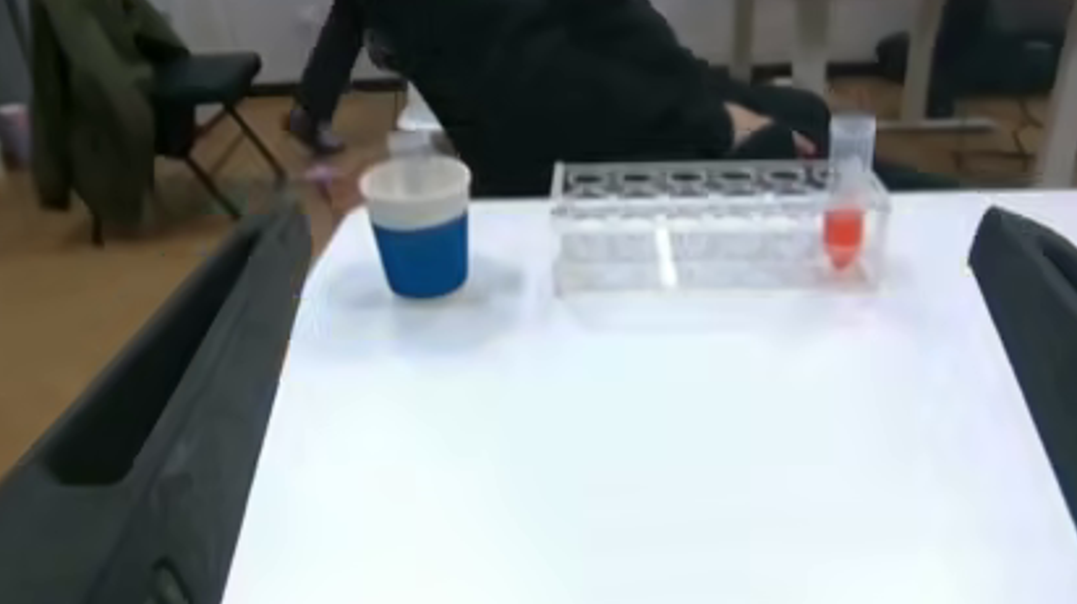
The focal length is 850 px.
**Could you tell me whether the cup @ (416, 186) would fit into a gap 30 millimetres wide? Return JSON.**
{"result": false}

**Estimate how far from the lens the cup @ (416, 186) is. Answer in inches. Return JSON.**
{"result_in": 23.7}

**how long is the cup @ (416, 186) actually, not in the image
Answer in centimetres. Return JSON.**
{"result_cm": 9.8}

